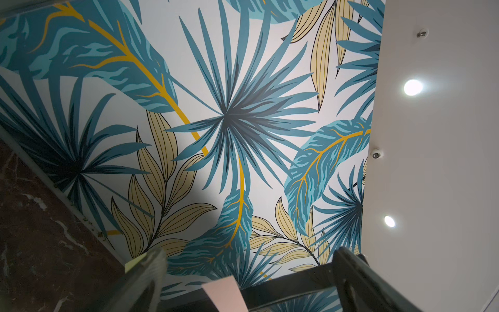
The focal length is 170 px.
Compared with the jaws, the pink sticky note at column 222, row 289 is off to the left.
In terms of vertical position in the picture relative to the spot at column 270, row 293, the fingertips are further up.
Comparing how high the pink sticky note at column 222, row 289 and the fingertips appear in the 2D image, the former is lower.
